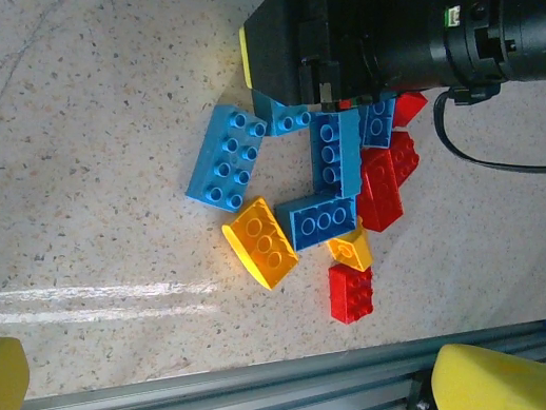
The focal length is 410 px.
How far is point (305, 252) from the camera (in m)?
0.34
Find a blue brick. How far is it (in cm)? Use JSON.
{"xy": [225, 157], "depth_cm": 25.9}
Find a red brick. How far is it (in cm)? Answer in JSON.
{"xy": [350, 292], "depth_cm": 34.6}
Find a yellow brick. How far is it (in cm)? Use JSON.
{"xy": [261, 241], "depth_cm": 28.5}
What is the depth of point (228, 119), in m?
0.25
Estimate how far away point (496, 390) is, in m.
0.07
